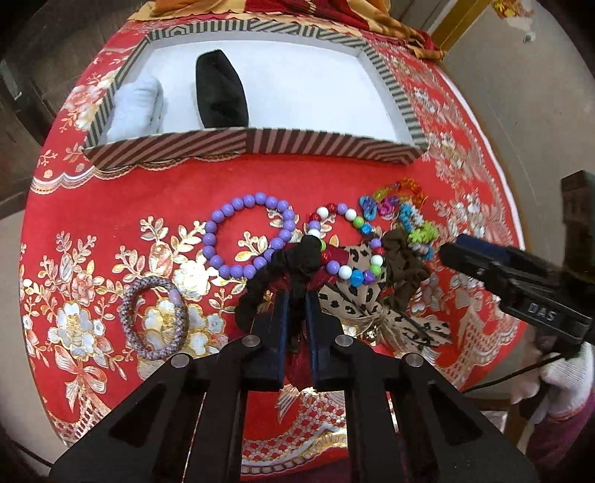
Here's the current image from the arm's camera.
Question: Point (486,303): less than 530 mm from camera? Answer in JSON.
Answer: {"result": true}

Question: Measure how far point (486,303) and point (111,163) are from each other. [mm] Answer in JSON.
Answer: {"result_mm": 449}

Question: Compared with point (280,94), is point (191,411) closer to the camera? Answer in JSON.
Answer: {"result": true}

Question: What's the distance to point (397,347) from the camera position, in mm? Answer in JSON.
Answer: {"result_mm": 158}

